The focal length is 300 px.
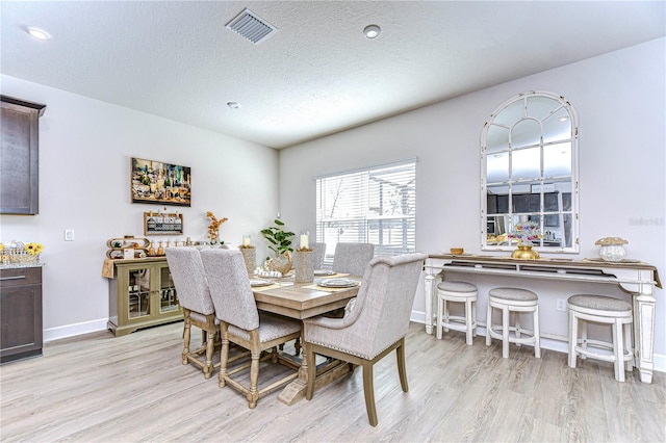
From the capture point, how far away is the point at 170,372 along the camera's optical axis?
2.48 metres

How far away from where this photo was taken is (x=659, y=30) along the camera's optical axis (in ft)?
7.86

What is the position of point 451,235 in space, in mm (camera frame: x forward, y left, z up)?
(3586, -1398, -166)

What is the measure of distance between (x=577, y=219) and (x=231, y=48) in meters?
3.49

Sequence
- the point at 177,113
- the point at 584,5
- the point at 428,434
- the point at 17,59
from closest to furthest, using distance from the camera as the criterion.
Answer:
1. the point at 428,434
2. the point at 584,5
3. the point at 17,59
4. the point at 177,113

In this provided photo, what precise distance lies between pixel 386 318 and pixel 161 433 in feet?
4.76

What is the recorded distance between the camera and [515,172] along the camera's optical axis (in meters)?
3.20

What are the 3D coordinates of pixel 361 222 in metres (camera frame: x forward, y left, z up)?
(4.54, -0.43, -0.01)

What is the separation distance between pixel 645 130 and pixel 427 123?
1.97m

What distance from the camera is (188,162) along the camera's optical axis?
4.41m

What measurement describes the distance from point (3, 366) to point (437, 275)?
413 centimetres

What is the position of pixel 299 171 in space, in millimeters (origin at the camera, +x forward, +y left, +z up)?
(5379, 601, 896)

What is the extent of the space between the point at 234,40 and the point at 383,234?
2.89 m

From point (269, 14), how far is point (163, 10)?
74cm

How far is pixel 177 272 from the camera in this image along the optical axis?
2490 millimetres

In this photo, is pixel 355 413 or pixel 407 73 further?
pixel 407 73

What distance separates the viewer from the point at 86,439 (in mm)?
1696

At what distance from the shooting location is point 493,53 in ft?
8.78

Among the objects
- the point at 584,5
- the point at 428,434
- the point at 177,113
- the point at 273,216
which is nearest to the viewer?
the point at 428,434

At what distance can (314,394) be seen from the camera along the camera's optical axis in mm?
2139

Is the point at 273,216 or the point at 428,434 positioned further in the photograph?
the point at 273,216

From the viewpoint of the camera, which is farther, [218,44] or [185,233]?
[185,233]

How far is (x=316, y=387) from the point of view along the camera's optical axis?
2.13 m
